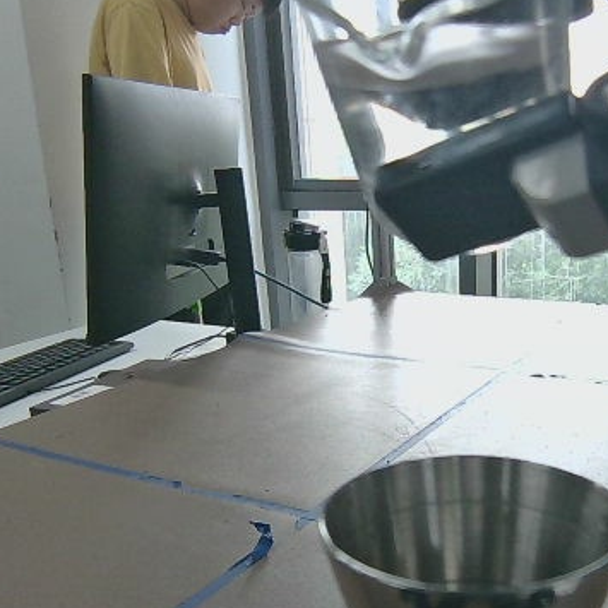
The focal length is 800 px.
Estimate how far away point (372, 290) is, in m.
1.400
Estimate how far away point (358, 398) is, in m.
0.861
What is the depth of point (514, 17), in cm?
15.6
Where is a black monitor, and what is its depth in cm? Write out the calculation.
Position in the image: (161, 144)
Edge pixels: (168, 88), (173, 312)
Span in the image = √((173 - 168)² + (312 - 88)²) = 224 px
Actual span ≈ 31.0 cm
Distance from the camera = focal length × actual span / span in the image = 800 × 31.0 / 224 = 110.7 cm
